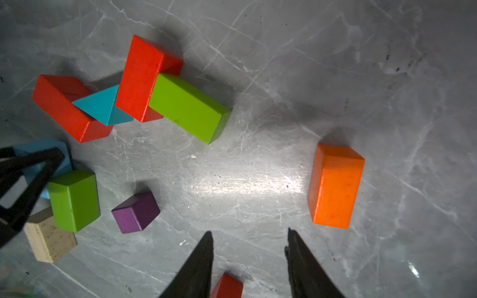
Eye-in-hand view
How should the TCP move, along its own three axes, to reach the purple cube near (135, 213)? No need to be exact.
left by 12 cm, down by 5 cm, forward by 7 cm
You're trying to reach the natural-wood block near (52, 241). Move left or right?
left
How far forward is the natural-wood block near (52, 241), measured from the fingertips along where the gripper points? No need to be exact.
8 cm
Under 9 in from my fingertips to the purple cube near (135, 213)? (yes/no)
yes
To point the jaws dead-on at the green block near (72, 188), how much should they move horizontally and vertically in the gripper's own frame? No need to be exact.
left by 20 cm, down by 4 cm
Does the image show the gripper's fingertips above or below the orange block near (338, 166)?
below
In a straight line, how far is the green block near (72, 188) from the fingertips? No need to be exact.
22 cm
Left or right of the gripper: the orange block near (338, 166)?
right
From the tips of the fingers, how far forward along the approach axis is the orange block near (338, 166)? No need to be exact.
5 cm
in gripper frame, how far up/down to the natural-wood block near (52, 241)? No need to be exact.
down by 12 cm
